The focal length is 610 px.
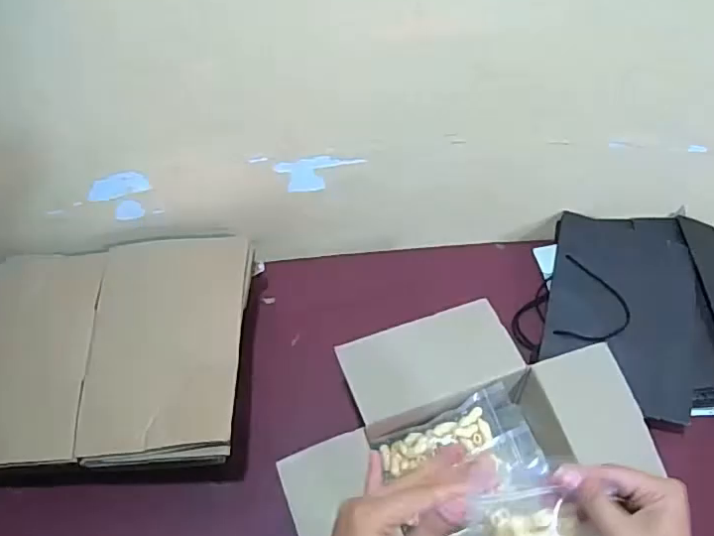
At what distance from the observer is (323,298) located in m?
0.87

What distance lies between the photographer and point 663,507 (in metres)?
0.31

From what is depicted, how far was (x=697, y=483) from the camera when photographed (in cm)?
64.4

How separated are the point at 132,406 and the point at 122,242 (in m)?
0.26

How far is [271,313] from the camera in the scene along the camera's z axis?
2.815 ft

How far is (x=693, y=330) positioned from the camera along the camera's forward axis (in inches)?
28.82

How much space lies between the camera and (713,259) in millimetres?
799

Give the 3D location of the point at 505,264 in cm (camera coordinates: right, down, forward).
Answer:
(21.7, -0.8, 88.3)

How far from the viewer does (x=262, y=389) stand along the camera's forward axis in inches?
30.57

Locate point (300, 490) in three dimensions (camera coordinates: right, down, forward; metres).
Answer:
(-0.061, 0.222, 0.588)

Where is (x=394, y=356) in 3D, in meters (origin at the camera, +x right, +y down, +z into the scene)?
(0.042, 0.097, 0.665)

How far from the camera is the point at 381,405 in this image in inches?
24.88

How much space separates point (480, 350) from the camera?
0.66 metres

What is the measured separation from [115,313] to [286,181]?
10.75 inches
